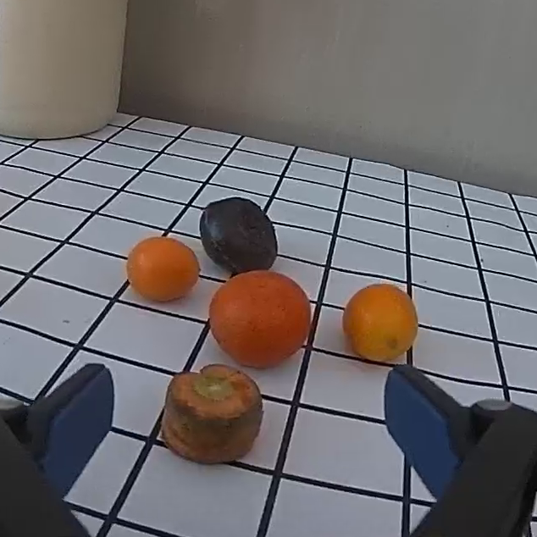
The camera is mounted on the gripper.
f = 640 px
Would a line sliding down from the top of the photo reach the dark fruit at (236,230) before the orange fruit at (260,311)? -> Yes.
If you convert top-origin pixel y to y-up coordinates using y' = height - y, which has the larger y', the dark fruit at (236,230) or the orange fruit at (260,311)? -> The dark fruit.
